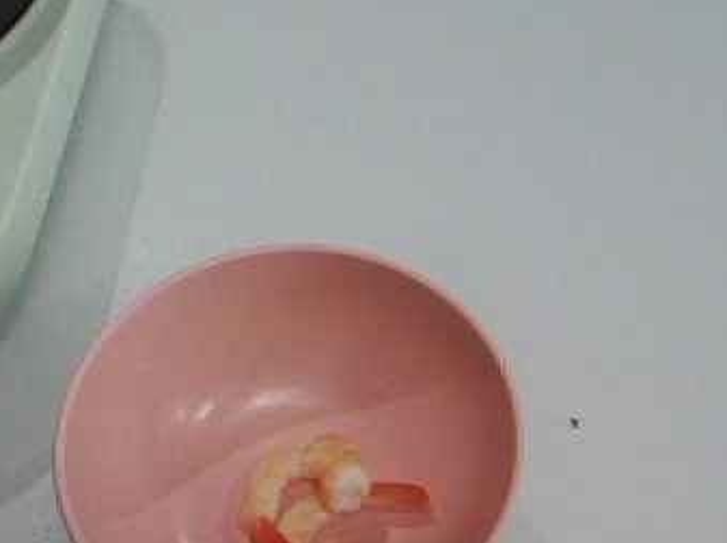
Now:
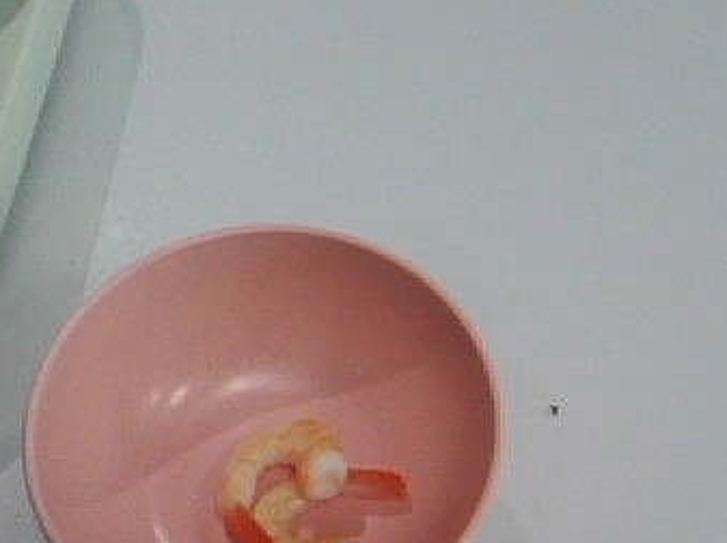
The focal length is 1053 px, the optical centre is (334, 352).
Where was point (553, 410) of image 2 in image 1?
[574, 423]
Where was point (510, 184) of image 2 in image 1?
[528, 202]
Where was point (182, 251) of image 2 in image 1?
[206, 269]
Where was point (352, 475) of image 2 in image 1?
[375, 487]
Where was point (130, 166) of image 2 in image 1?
[155, 190]
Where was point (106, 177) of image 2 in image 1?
[132, 201]
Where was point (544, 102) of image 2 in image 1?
[561, 122]
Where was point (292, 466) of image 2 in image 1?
[316, 480]
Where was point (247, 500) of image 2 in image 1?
[271, 514]
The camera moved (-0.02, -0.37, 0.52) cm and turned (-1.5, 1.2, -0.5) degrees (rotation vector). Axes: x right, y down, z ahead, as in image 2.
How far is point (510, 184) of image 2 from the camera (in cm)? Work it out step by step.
Match in image 1: (528, 202)
Lens distortion: small
Without the rotation = (528, 202) rotated by (1.5, -1.2, 0.5) degrees = (507, 176)
Shift in y = 176 - 184 = -8 px, too small to triangulate
Depth: about 41.1 cm
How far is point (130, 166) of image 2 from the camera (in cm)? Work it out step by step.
Match in image 1: (155, 190)
Lens distortion: small
Without the rotation = (155, 190) rotated by (1.5, -1.2, 0.5) degrees = (133, 159)
Shift in y = 159 - 166 = -7 px, too small to triangulate
Depth: about 41.9 cm
